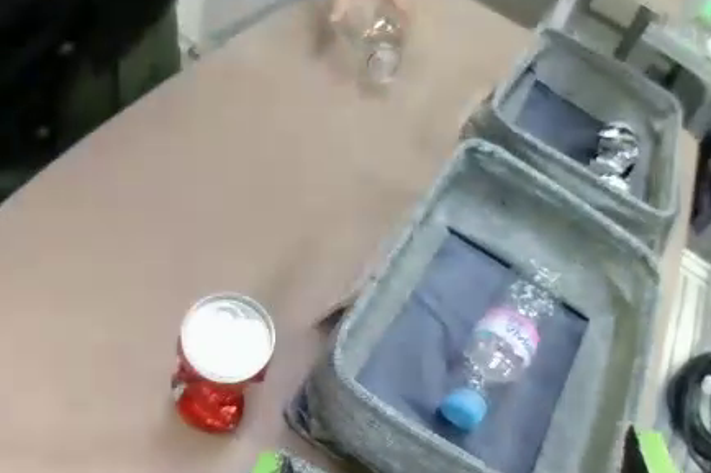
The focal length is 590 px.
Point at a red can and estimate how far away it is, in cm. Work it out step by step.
Pixel: (225, 347)
Opposite edges: (178, 351), (263, 373)
Span in the image = √((263 − 178)² + (373 − 351)²) = 88 px
Real span ≈ 4.9 cm
Distance from the camera = focal length × real span ÷ span in the image = 590 × 4.9 ÷ 88 = 32.9 cm
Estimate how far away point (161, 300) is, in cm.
46.1
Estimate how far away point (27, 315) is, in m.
0.42
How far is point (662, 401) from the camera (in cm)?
68.4
